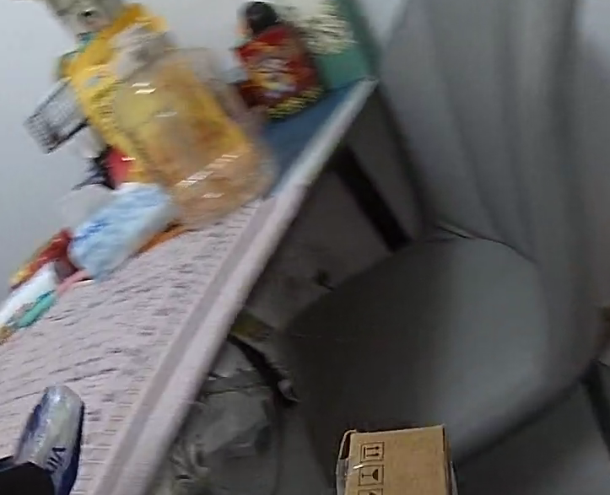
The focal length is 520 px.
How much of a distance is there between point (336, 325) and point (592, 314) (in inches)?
15.88

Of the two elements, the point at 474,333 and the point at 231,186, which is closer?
the point at 231,186

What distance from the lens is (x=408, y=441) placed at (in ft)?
0.376

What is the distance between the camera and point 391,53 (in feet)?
2.590

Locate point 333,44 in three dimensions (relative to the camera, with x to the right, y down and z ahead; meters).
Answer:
(0.033, -0.335, 0.802)

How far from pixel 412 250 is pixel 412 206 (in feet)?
0.266

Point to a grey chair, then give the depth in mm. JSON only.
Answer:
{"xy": [483, 223], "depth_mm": 801}

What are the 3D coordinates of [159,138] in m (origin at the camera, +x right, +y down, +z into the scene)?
(-0.148, -0.114, 0.505)

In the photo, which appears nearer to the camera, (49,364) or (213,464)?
(49,364)

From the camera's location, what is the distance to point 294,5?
783mm

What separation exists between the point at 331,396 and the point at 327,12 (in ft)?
1.942

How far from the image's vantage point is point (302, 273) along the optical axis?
1211 millimetres

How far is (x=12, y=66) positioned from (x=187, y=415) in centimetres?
119.0

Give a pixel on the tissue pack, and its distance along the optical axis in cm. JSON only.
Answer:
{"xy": [123, 229], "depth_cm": 60.7}

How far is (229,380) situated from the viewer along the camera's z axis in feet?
4.810

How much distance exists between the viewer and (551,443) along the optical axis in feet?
2.872

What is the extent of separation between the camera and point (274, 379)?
136.2 cm

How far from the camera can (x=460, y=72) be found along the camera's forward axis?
2.266 feet
